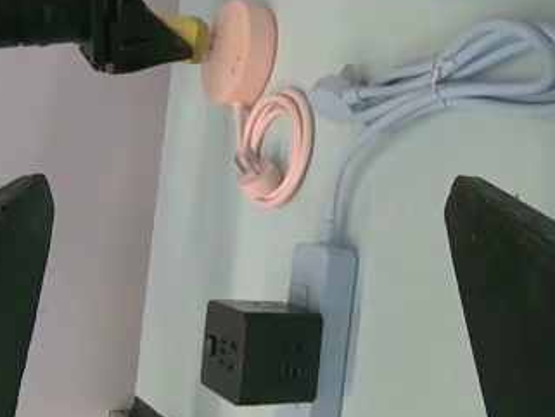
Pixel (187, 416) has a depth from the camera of 66.4 cm.
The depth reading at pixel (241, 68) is 59.6 cm.
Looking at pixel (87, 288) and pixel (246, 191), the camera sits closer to pixel (246, 191).
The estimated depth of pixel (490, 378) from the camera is 12.6 cm.
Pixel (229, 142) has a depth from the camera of 65.5 cm.
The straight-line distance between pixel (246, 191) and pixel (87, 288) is 33.9 cm.
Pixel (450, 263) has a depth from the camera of 37.8 cm.
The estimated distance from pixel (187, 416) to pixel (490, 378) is 57.8 cm.
